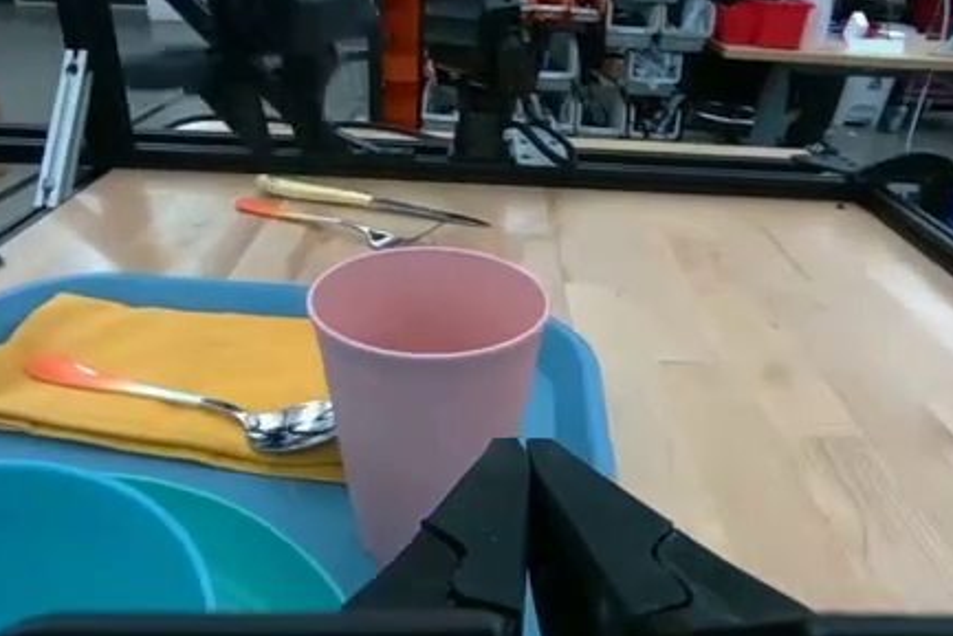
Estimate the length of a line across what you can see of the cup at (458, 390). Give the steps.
Real size: about 6.9 cm
Edge pixels: (334, 418), (534, 373)
Apparent size = sqrt((534 - 334)^2 + (418 - 373)^2) = 205 px
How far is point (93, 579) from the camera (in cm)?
19.8
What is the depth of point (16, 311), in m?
0.405
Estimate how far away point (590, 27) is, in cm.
201.1
